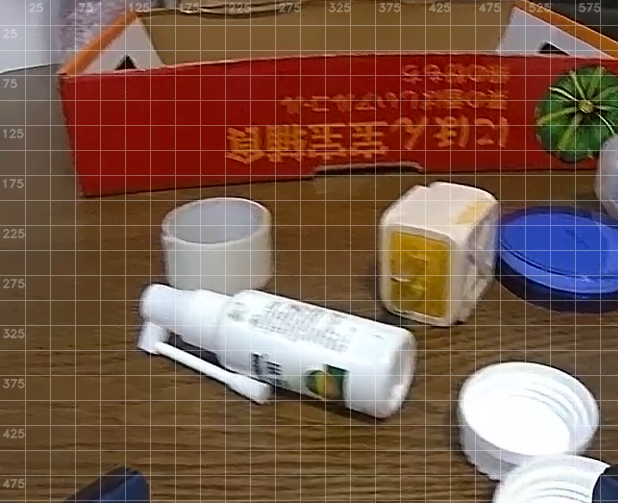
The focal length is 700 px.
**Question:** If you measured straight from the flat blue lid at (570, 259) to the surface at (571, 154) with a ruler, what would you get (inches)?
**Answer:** 5.5

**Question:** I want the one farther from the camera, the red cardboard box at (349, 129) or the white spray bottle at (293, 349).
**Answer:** red cardboard box

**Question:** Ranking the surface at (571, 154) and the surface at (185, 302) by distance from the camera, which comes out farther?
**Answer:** surface at (571, 154)

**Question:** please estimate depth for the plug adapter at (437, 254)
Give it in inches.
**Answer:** 9.5

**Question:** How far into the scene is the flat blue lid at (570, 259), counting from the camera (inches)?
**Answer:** 10.6

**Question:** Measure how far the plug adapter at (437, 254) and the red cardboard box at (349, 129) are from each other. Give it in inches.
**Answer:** 5.8

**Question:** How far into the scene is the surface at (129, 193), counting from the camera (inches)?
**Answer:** 15.0

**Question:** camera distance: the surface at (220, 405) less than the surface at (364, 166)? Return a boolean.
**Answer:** True

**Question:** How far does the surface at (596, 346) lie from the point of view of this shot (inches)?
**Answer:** 9.5

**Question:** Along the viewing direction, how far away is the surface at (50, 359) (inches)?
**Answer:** 9.8

